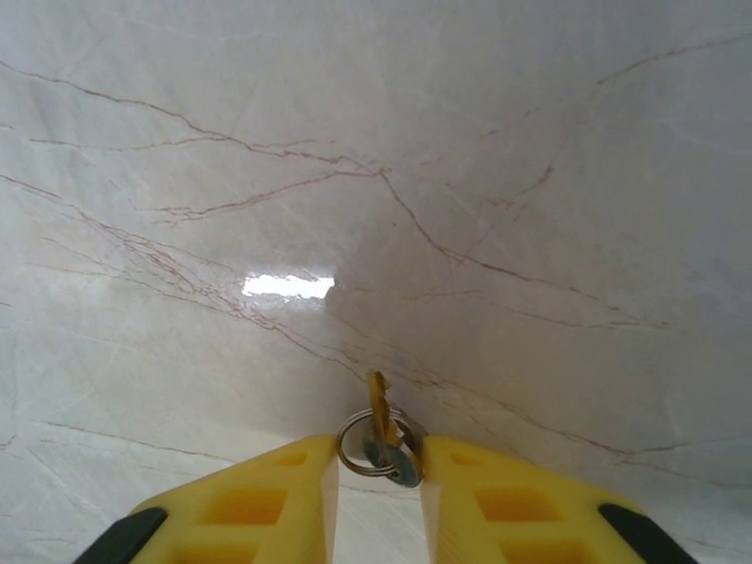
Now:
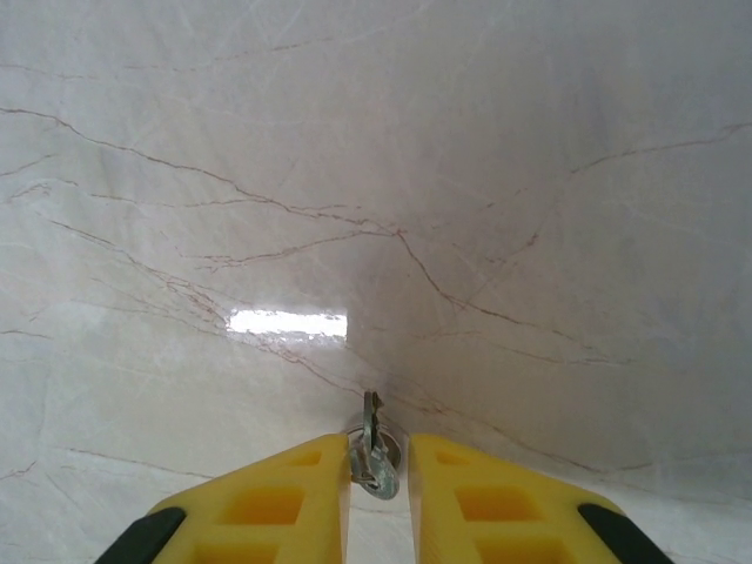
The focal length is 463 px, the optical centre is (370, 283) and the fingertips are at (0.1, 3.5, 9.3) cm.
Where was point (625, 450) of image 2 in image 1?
[655, 429]
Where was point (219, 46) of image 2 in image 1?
out of view
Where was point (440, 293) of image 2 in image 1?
[433, 245]
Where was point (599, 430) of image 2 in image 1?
[624, 406]
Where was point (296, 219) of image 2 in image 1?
[260, 159]
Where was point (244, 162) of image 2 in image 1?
[195, 91]
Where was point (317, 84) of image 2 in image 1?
out of view
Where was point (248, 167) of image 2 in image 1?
[200, 97]
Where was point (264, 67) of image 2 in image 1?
out of view
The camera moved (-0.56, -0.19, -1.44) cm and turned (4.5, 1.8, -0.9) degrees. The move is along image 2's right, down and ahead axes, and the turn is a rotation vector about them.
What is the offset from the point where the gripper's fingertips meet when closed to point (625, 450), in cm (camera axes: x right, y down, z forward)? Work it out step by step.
Match in image 1: (655, 429)
Lens distortion: small
With the camera's turn undone = (655, 429) rotated by (-4.5, -1.8, 0.9) degrees = (640, 471)
Disparity in y = 471 - 450 = 21 px
Pixels from centre = 471 - 283 = 188 px
Depth = (focal length * move down - pixels from centre * move ahead) / disparity = (463 * (-0.19) - 188 * (-1.44)) / 21 = (-87.97 - (-270.72)) / 21 = 182.75 / 21 = 8.7 cm
Right of the camera = (x - centre x) * depth / focal length = (625 - 370) * 8.7 / 463 = 4.8 cm
Down from the camera = (y - centre y) * depth / focal length = (450 - 283) * 8.7 / 463 = 3.1 cm
Offset = (right, down, depth) - fingertips = (4.8, 3.1, 8.7) - (0.1, 3.5, 9.3) = (4.7, -0.4, -0.6) cm
Is that point where the fingertips would close? maybe
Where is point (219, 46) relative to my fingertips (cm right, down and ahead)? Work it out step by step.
Match in image 1: out of view, so can't triangulate
Estimated depth ~ 8.3 cm
Right of the camera = (x - centre x) * depth / focal length = (219 - 370) * 8.3 / 463 = -2.7 cm
Down from the camera = (y - centre y) * depth / focal length = (46 - 283) * 8.3 / 463 = -4.2 cm
Offset = (right, down, depth) - fingertips = (-2.7, -4.2, 8.3) - (0.1, 3.5, 9.3) = (-2.8, -7.7, -1.0) cm
Is that point where the fingertips would close? no
